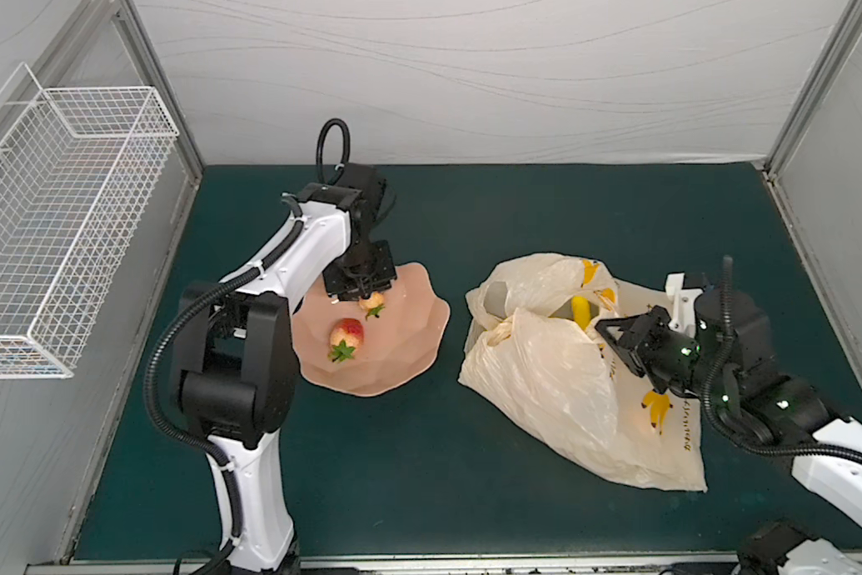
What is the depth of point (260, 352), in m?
0.52
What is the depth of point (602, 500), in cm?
82.6
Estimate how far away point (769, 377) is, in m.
0.62
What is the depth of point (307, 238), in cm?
63.1
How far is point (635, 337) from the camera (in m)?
0.70
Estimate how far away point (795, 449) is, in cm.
54.7
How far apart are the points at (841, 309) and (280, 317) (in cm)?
100.9
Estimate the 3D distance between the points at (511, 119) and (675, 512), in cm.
72.7
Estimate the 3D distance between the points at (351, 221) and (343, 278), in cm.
17.8
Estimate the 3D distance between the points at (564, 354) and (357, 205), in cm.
32.2
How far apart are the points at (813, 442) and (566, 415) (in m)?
0.29
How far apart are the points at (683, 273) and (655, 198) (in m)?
0.46
